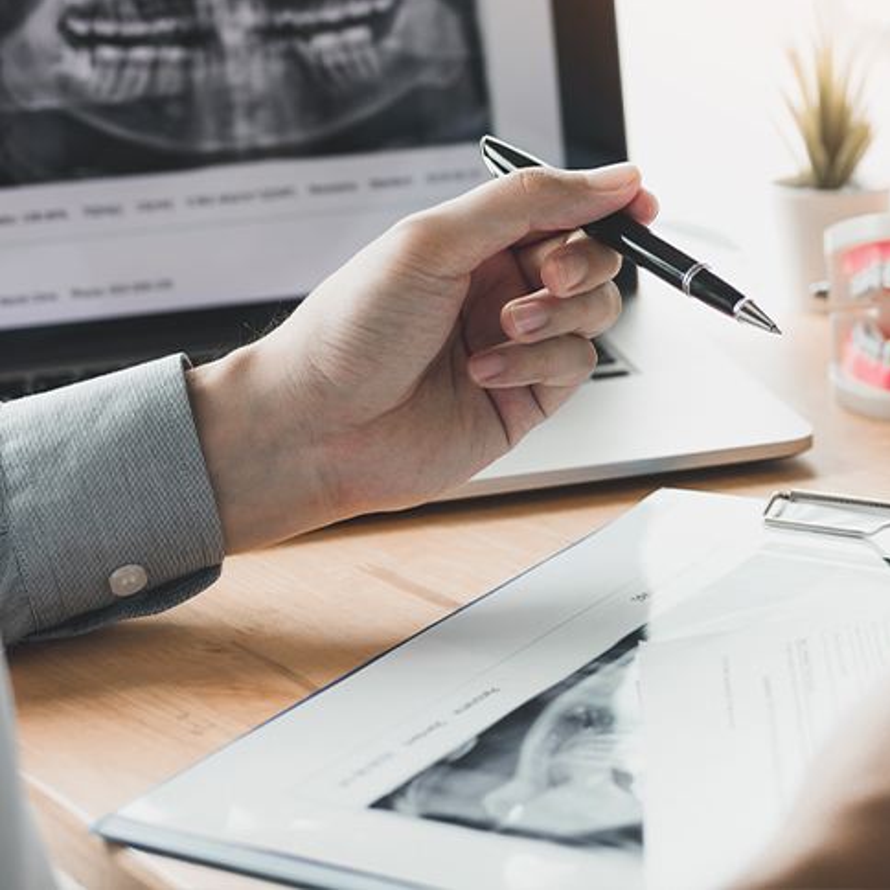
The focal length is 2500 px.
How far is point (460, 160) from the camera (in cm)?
122.6
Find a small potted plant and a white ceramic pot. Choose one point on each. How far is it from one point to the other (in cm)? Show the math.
Small potted plant: pixel (822, 159), depth ≈ 125.9 cm
White ceramic pot: pixel (810, 228), depth ≈ 124.8 cm
Difference in the image plane ≈ 3.6 cm
Depth difference = 125.9 − 124.8 = 1.1 cm
Straight-line distance = √(difference in the image plane² + depth difference²) = √(3.6² + 1.1²) = 3.8 cm
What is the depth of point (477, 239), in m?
0.938
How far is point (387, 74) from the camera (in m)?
1.206
